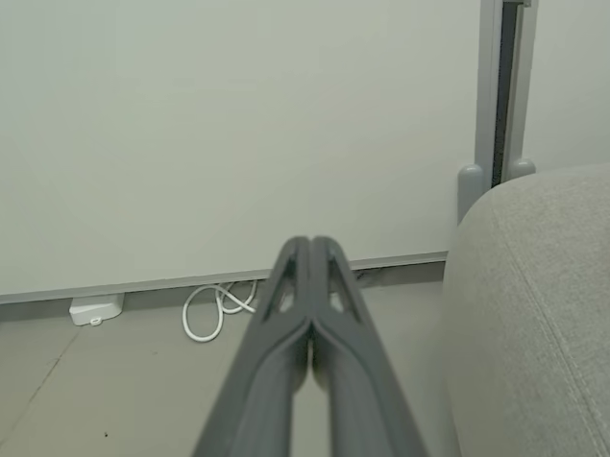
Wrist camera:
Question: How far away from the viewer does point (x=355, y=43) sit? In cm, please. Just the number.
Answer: 66.5

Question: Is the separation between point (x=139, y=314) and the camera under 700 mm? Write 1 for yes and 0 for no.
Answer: 0

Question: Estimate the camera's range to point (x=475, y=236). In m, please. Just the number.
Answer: 0.450

